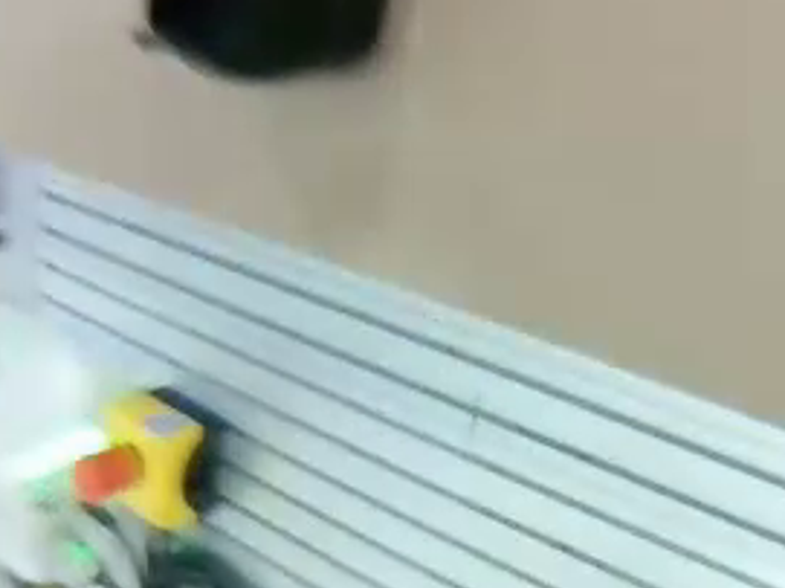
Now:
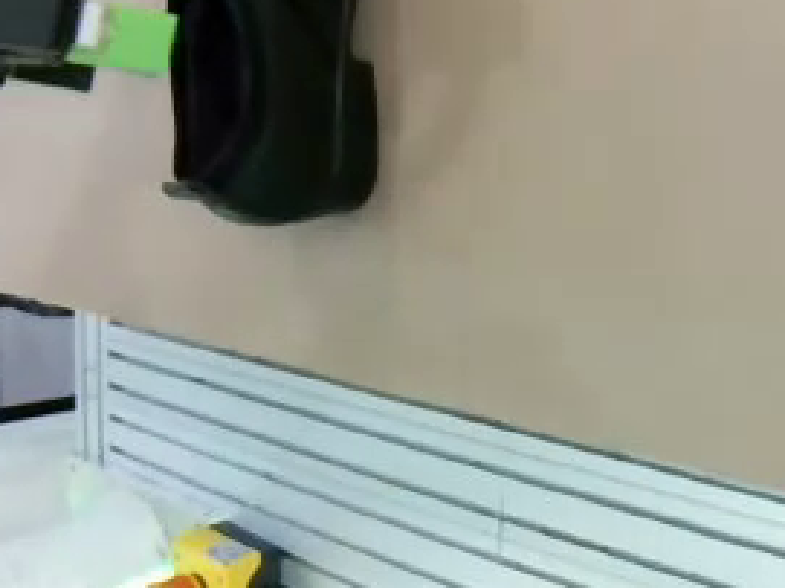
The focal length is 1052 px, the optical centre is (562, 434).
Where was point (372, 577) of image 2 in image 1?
[324, 460]
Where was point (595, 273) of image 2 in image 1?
[642, 175]
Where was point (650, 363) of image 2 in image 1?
[698, 286]
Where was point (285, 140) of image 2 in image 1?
out of view
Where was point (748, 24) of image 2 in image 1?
out of view
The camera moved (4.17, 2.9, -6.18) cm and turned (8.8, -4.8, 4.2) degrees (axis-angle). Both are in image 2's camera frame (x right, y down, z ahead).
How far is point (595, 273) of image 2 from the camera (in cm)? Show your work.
Same point in image 1: (642, 175)
Lens distortion: small
With the camera's turn undone = (642, 175) rotated by (-8.8, 4.8, -4.2) degrees = (715, 332)
Parallax in x = 715 - 595 = 120 px
Pixels from centre = 715 - 562 = 153 px
Depth = (focal length · move right - pixels from centre · move ahead) / parallax = (1052 · 4.17 - 153 · (-6.18)) / 120 = (4386.84 - (-945.54)) / 120 = 5332.38 / 120 = 44.4 cm
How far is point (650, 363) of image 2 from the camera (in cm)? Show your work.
Same point in image 1: (698, 286)
Lens distortion: small
With the camera's turn undone = (698, 286) rotated by (-8.8, 4.8, -4.2) degrees = (782, 435)
Parallax in x = 782 - 650 = 132 px
Pixels from centre = 782 - 562 = 220 px
Depth = (focal length · move right - pixels from centre · move ahead) / parallax = (1052 · 4.17 - 220 · (-6.18)) / 132 = (4386.84 - (-1359.6)) / 132 = 5746.44 / 132 = 43.5 cm
